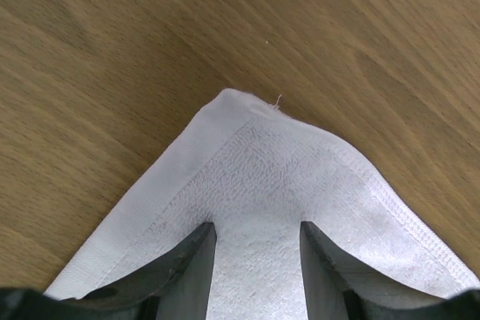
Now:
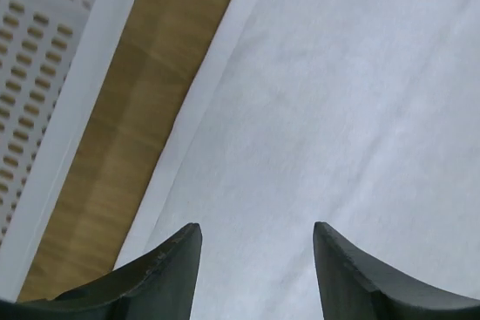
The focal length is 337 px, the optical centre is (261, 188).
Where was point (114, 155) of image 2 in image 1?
out of view
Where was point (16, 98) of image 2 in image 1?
out of view
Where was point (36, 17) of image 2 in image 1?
out of view
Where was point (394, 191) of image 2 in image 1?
out of view
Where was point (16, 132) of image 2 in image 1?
out of view
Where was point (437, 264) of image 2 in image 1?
out of view
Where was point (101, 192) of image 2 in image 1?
out of view
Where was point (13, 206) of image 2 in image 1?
out of view
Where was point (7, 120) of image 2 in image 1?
out of view
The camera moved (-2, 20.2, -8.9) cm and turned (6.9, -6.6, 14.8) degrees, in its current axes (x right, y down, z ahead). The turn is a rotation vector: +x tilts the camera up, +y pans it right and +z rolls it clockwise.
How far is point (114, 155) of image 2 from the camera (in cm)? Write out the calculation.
Match in image 1: out of view, so can't triangulate
Depth by eye ≈ 23.9 cm
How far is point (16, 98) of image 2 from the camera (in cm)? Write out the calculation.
Match in image 1: out of view, so can't triangulate
Depth by eye ≈ 22.4 cm
